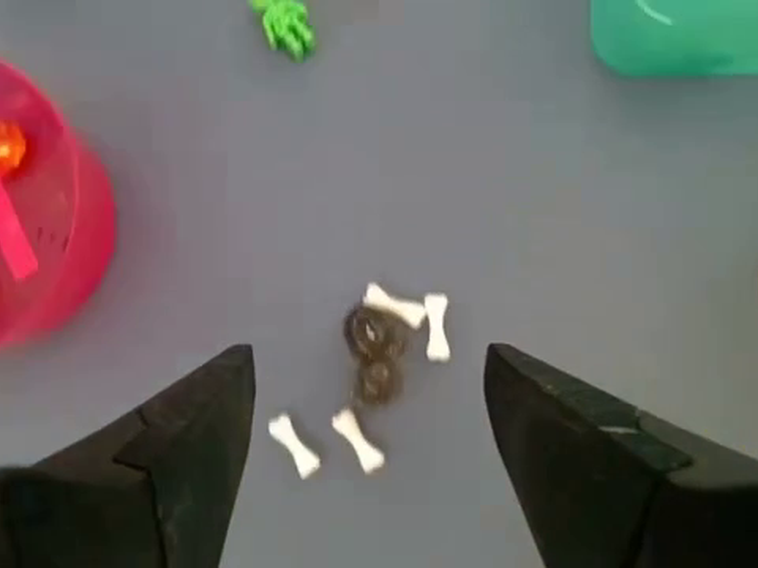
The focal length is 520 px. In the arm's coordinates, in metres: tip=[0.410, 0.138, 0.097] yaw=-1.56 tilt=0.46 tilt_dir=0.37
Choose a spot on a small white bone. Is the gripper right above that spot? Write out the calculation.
Small white bone: at (281, 426)
Going straight down, the gripper lands at: (395, 348)
Error right in the image ≈ -0.045 m
Error up in the image ≈ -0.032 m
Image right, in the arm's axes = (cos(yaw), sin(yaw)) = (cos(-1.56), sin(-1.56)) = (0.011, -1.000)
Image up, in the arm's axes = (-sin(yaw), cos(yaw)) = (1.000, 0.011)
Move = error right × image right + error up × image up = -0.045 × (0.011, -1.000) + (-0.032) × (1.000, 0.011) = (-0.032, 0.045) m
New position = tip + move = (0.410, 0.138) + (-0.032, 0.045) = (0.378, 0.183) m
Length of the move = √((-0.032)² + 0.045²) = 0.055 m
Lined up (within 0.02 m)? 0.055 ≥ 0.02, so no
